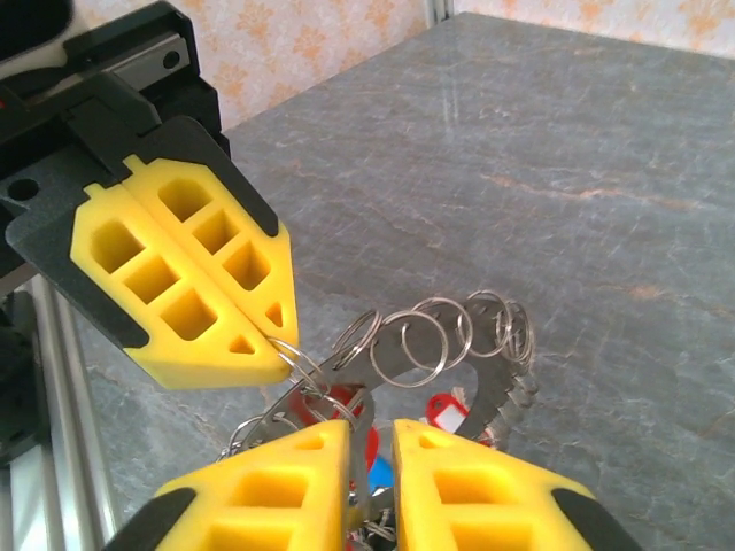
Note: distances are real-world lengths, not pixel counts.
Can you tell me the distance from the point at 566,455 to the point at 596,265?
148 mm

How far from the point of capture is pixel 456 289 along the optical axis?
34.5 cm

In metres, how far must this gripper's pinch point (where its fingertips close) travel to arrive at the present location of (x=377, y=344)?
0.038

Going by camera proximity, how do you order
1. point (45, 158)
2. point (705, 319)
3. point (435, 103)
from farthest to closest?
point (435, 103)
point (705, 319)
point (45, 158)

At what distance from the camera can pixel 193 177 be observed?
0.120 meters

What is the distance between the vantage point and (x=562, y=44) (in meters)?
0.593

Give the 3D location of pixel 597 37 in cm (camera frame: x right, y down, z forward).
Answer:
(29.7, -30.9, 58.5)

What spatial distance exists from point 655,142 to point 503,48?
0.294m

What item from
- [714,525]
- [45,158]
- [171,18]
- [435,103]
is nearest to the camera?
[45,158]

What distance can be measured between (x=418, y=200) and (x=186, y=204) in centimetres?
32.5

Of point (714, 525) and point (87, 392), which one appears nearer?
point (714, 525)

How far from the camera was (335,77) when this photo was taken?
2.222 ft

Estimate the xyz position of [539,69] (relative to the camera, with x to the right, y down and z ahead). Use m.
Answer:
(0.210, -0.254, 0.559)

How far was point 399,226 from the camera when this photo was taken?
0.409 meters

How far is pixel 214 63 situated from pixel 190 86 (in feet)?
1.905

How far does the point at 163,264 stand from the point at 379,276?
266mm

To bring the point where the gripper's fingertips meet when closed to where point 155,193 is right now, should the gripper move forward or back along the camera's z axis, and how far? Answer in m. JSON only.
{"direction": "forward", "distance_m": 0.021}

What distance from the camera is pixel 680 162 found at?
0.388 m

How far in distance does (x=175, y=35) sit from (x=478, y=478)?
0.145 meters

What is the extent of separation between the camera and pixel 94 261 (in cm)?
10.4

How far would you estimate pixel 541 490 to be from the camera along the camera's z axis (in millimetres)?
63

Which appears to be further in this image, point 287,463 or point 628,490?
point 628,490

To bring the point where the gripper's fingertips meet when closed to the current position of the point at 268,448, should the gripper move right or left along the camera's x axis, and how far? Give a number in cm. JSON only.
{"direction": "left", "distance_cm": 1.8}

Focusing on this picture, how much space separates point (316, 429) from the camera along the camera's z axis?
84 millimetres

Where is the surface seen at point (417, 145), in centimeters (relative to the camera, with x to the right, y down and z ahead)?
(5.0, -14.0, 49.7)

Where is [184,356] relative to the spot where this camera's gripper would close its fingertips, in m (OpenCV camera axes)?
(-0.046, -0.015, 0.015)

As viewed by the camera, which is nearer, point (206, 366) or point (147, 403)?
point (206, 366)
